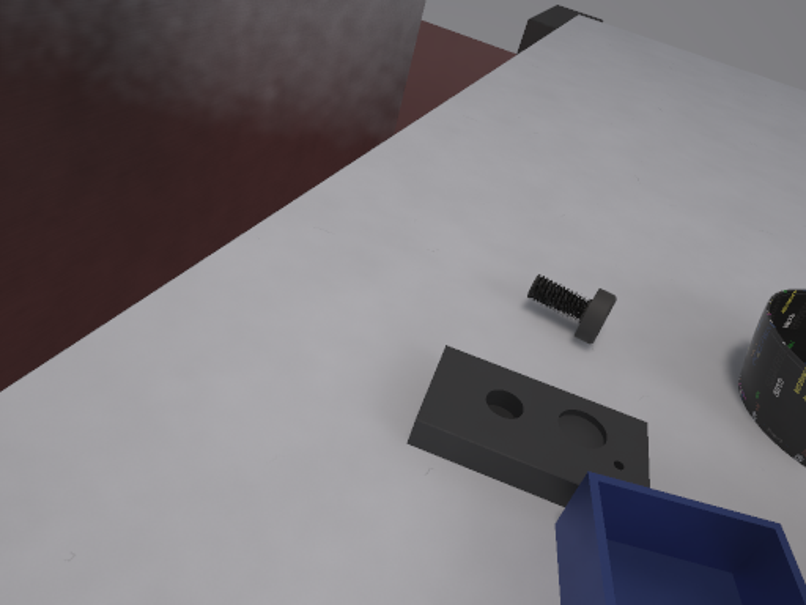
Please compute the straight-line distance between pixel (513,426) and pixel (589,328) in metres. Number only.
0.098
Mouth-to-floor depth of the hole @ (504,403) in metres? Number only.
0.010
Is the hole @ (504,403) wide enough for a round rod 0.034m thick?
No
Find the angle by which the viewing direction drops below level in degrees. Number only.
35
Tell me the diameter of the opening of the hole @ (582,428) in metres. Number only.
0.022
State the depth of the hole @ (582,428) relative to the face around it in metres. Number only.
0.003
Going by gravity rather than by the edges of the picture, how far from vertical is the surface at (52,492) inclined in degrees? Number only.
90
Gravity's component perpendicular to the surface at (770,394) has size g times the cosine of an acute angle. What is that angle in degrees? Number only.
77
